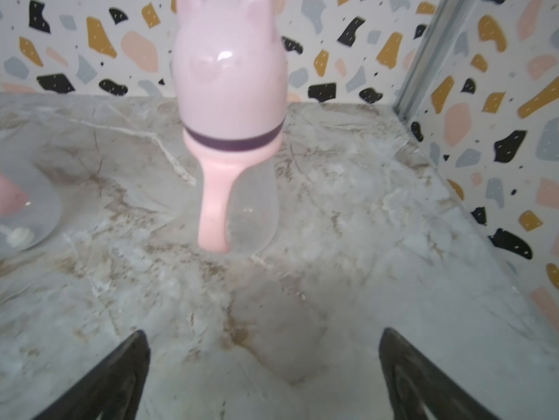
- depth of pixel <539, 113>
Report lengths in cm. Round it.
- I'd say 30cm.
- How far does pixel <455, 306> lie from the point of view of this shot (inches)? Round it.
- Somewhere near 9in.
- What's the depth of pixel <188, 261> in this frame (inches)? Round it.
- It's 9in away.
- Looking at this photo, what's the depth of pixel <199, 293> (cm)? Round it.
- Estimated at 21cm.
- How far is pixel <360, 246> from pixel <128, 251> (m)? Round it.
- About 0.24m, straight-line.
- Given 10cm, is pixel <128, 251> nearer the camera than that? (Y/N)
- N
